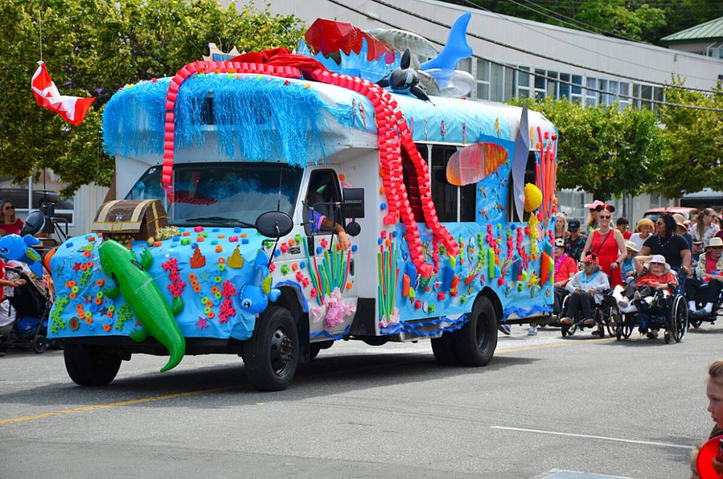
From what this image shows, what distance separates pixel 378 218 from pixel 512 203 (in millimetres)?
3421

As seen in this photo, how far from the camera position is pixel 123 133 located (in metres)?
12.6

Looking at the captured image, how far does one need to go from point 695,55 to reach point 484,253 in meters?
50.9

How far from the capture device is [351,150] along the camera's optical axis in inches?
501

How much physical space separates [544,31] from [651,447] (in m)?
42.9

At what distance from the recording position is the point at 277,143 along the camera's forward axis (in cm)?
1198

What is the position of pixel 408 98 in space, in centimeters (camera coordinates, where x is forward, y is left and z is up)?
(1388, -52, 155)

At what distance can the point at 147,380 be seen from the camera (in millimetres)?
12984

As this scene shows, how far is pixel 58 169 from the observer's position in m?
24.4

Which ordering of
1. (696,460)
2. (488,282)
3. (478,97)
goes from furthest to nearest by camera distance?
1. (478,97)
2. (488,282)
3. (696,460)

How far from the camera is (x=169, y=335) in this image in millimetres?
11039

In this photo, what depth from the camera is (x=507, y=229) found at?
15.8 meters

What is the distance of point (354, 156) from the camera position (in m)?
12.9

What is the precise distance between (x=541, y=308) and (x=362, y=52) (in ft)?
14.1

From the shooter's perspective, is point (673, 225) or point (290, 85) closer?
point (290, 85)

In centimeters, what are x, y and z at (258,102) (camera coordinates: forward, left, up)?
(1199, 98, 130)

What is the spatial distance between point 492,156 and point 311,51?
2537 mm

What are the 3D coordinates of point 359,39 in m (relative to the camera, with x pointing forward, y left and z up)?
(14.72, 0.02, 2.32)

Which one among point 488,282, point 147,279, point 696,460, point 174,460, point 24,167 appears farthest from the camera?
point 24,167

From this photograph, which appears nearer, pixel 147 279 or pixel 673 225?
pixel 147 279

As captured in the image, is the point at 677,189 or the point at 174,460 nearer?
the point at 174,460

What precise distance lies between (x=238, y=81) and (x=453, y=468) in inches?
202

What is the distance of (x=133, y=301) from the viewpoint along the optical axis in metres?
11.1
